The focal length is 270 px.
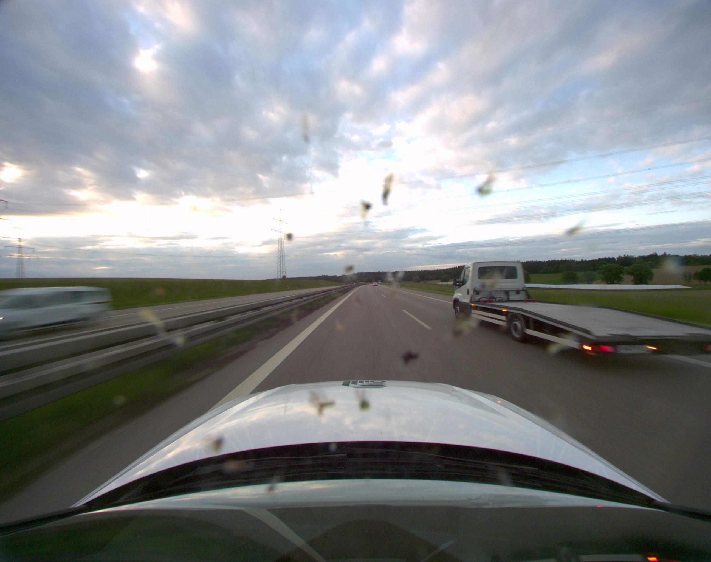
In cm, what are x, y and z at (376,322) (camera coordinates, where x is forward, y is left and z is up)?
(985, -61, -156)

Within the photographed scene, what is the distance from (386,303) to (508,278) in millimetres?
10389

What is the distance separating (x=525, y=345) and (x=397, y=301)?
1348cm

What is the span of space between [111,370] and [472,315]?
918 centimetres

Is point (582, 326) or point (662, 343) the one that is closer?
point (662, 343)

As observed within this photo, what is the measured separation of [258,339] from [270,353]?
1.64 metres

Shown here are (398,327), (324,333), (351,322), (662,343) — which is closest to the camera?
(662,343)

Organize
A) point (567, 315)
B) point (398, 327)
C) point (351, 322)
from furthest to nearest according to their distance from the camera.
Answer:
point (351, 322), point (398, 327), point (567, 315)

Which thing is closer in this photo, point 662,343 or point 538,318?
point 662,343

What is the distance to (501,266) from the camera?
821 cm

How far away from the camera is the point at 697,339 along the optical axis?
11.7 feet

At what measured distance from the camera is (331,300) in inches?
860

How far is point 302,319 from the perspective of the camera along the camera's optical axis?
10.9 meters

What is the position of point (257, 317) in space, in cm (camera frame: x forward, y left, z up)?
(776, 302, -110)

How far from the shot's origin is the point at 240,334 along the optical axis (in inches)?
287

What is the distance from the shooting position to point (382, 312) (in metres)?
12.7

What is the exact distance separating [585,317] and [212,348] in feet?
24.7

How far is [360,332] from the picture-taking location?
788 centimetres

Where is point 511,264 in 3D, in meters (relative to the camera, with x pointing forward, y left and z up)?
(8.09, -4.58, 0.46)

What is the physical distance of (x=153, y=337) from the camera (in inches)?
173

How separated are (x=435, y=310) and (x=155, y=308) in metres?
20.7

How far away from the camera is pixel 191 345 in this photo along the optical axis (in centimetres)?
474

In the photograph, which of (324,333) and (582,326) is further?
(324,333)
